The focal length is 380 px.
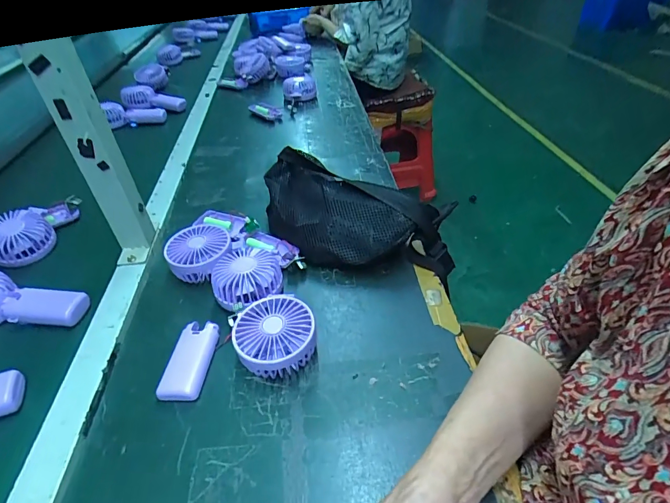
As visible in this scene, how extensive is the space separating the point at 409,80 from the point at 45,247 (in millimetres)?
1580

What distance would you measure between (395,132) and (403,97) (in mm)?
236

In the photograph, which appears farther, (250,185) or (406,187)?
(406,187)

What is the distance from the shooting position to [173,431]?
37.4 centimetres

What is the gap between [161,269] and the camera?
0.572 metres

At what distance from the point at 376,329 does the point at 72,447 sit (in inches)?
12.65

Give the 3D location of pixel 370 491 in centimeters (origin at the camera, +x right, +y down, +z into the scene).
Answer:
(3.0, 20.1, 32.2)

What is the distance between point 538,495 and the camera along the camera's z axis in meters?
0.303

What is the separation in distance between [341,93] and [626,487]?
1.086 metres

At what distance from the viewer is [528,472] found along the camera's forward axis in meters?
0.317

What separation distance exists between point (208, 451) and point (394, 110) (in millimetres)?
1641

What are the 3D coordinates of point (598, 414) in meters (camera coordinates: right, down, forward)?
(0.159, 0.098, 0.232)

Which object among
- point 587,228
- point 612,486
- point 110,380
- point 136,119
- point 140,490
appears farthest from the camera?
point 587,228

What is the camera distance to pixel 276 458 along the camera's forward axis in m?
0.347

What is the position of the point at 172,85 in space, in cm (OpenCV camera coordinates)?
(-56.1, -57.2, 132.2)

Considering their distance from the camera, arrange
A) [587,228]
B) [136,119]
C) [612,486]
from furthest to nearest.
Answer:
[587,228] → [136,119] → [612,486]

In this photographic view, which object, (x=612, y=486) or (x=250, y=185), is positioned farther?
(x=250, y=185)

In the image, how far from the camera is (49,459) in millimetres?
348

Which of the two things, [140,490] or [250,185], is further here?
[250,185]

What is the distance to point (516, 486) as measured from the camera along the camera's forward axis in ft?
1.030

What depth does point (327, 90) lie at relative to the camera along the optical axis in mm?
1121

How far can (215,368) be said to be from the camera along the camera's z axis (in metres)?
0.421

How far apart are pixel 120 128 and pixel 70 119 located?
0.644m
